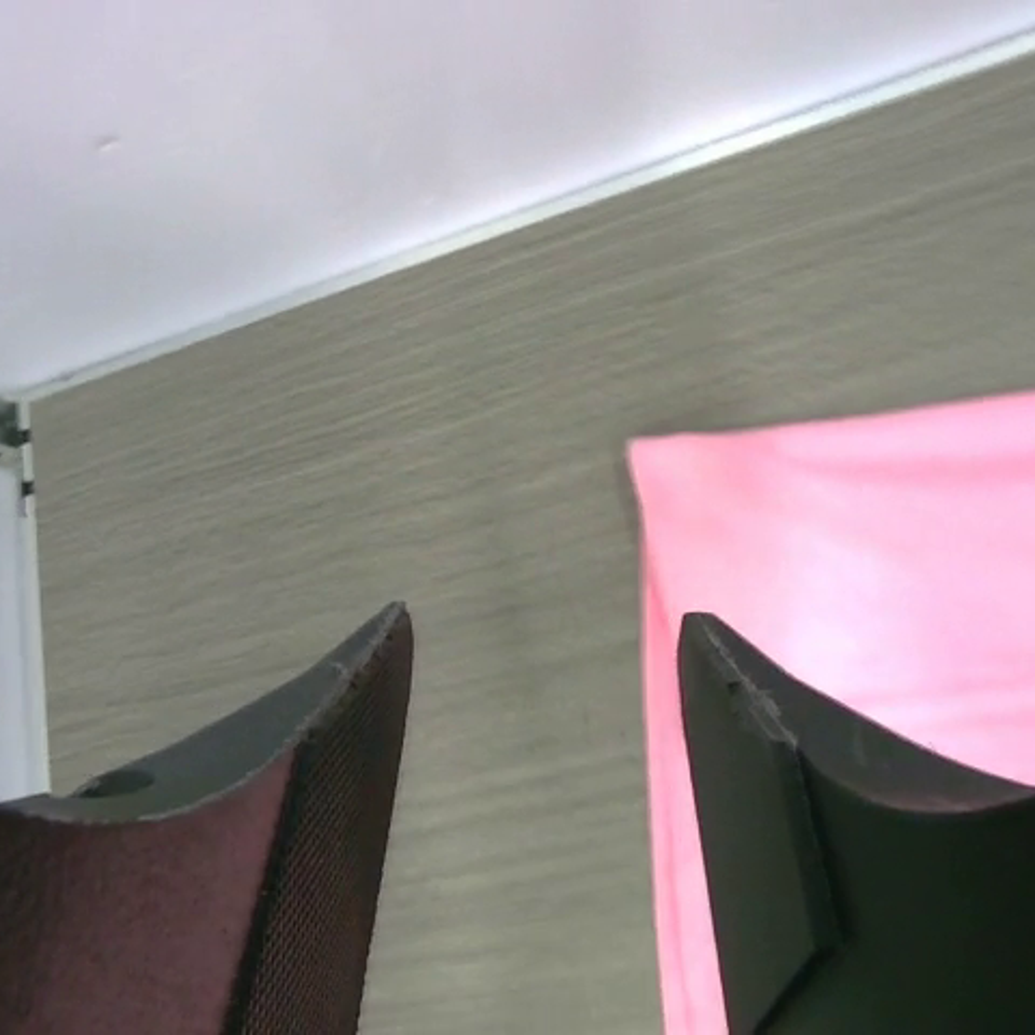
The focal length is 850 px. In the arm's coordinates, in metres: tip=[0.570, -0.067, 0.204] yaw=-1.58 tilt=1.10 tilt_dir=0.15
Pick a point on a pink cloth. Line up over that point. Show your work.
Pink cloth: pixel (1016, 576)
Spot straight below the gripper: (696, 661)
Gap right in the picture ≈ 0.113 m
Gap up in the picture ≈ 0.027 m
Picture right, in the arm's axes = (cos(yaw), sin(yaw)) = (cos(-1.58), sin(-1.58)) = (-0.009, -1.000)
Picture up, in the arm's axes = (-sin(yaw), cos(yaw)) = (1.000, -0.009)
Move = gap right × picture right + gap up × picture up = 0.113 × (-0.009, -1.000) + 0.027 × (1.000, -0.009) = (0.026, -0.113) m
Goal = tip + move = (0.570, -0.067) + (0.026, -0.113) = (0.596, -0.180) m
Distance to move = √(0.026² + (-0.113)²) = 0.116 m
Lined up to begin with (within 0.02 m)? 0.116 ≥ 0.02, so no
